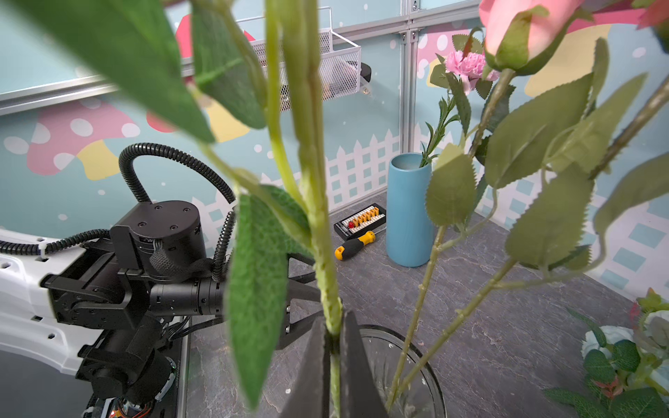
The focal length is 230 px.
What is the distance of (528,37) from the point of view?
0.429 feet

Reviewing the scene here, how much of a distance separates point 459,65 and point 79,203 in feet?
2.468

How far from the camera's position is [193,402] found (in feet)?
1.209

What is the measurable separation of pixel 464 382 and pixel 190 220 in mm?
416

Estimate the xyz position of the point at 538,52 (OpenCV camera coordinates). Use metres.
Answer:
(0.121, -0.080, 0.134)

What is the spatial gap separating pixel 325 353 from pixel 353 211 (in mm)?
620

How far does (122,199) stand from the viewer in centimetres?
52.6

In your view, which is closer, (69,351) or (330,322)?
(330,322)

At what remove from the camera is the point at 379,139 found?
763 millimetres

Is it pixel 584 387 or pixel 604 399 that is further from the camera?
pixel 584 387

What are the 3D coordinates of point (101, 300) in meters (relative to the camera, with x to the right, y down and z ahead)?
(-0.228, 0.092, 0.235)

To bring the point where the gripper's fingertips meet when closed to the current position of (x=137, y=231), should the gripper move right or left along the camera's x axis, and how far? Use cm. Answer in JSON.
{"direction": "left", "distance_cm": 17.7}

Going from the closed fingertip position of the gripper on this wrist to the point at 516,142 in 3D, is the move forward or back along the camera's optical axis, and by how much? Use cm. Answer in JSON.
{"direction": "forward", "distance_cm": 3.6}

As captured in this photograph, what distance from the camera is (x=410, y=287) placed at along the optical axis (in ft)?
1.538

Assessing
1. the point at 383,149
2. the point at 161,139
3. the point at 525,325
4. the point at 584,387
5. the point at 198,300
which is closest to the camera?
the point at 198,300

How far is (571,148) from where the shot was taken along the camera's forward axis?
103 millimetres

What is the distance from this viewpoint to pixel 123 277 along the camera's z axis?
0.236 meters

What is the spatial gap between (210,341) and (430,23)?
818mm

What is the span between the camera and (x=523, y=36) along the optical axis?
132 mm

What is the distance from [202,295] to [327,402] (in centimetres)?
24.3

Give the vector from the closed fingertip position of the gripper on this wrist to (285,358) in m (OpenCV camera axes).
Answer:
(-0.074, 0.198, 0.304)

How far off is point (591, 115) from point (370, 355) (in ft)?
0.667

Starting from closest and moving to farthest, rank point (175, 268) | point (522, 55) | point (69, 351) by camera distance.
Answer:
1. point (522, 55)
2. point (175, 268)
3. point (69, 351)

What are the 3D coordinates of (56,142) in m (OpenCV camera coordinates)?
(-0.518, -0.105, 0.443)

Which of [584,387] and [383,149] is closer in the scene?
[584,387]

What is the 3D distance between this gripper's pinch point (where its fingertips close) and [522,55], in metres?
0.177

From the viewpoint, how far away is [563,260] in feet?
0.353
